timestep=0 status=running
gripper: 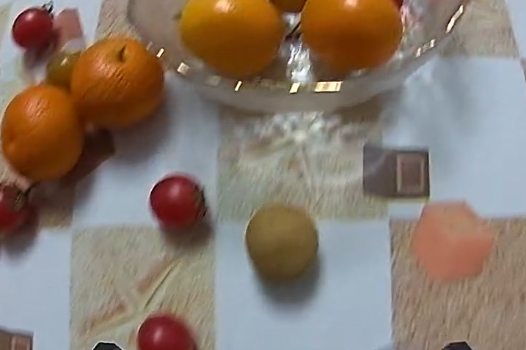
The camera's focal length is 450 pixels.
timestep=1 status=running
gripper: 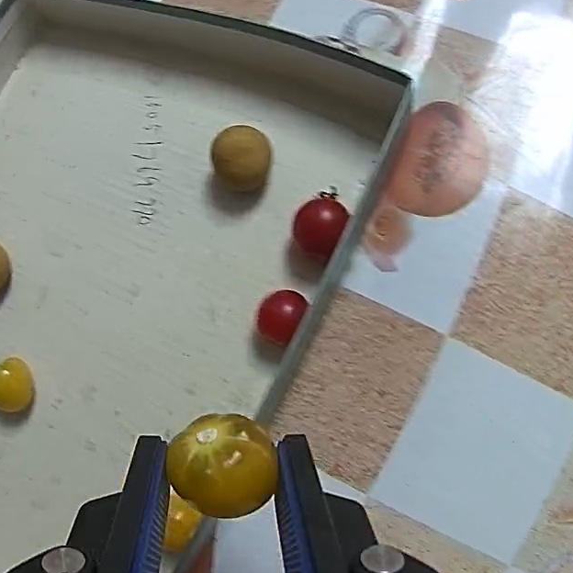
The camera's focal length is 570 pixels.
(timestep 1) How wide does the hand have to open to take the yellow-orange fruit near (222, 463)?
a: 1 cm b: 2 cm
b
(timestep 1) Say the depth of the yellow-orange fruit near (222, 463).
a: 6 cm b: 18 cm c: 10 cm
c
